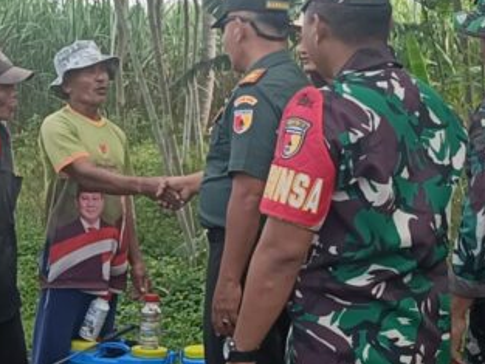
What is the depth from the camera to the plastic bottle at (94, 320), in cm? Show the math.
Edge pixels: (104, 293), (87, 341)
Physical size parallel to the image plane ≈ 22.0 cm
Size in pixels = sqrt((104 - 87)^2 + (341 - 293)^2) = 51 px
Focal length ≈ 930 px
Depth = focal length * physical size / size in pixels = 930 * 22.0 / 51 = 401.2 cm
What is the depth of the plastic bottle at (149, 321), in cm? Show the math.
Edge pixels: (151, 293), (149, 348)
Physical size parallel to the image plane ≈ 22.4 cm
Size in pixels = sqrt((151 - 149)^2 + (348 - 293)^2) = 55 px
Depth = focal length * physical size / size in pixels = 930 * 22.4 / 55 = 378.8 cm
